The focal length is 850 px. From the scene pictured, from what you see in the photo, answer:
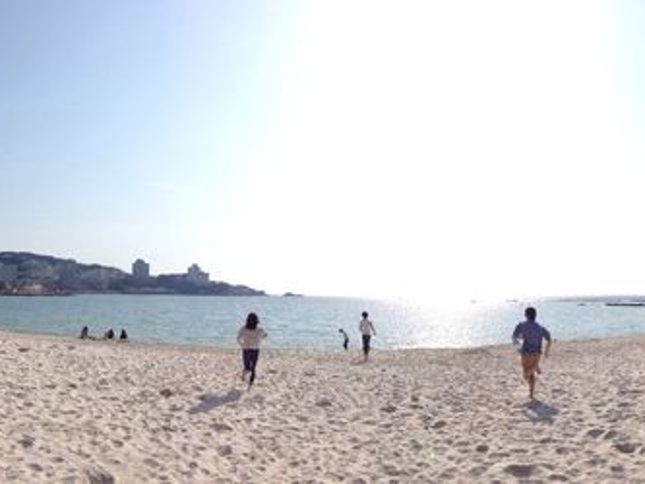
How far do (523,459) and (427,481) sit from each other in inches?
57.9

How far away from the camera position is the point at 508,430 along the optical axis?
1191 cm

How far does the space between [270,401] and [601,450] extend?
5.74 meters

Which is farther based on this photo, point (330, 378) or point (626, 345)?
point (626, 345)

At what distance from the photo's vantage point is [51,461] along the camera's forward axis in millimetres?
9096

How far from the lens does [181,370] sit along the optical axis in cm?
1801

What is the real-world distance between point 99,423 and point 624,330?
66115 millimetres

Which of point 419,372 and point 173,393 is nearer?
point 173,393

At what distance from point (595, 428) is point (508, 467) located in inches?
95.7

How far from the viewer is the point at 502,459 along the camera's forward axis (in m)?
10.2

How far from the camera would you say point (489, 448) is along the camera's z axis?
10883 mm

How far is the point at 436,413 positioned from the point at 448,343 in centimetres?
4668

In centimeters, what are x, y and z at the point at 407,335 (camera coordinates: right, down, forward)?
(720, 790, 7089)

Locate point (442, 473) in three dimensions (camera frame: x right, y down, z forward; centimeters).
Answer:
(139, 267, 974)

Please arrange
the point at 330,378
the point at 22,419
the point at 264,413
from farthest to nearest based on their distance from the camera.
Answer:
the point at 330,378 > the point at 264,413 > the point at 22,419

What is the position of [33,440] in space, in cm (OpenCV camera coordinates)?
(-332, 229, 983)

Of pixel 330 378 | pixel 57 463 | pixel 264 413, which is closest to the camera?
pixel 57 463

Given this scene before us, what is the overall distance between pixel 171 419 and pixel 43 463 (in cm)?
312

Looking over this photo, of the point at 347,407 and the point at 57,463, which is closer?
the point at 57,463

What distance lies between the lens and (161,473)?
9198 millimetres

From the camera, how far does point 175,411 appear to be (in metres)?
12.6

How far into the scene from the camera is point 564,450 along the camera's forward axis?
34.7 ft

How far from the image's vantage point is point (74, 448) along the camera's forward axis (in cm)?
975
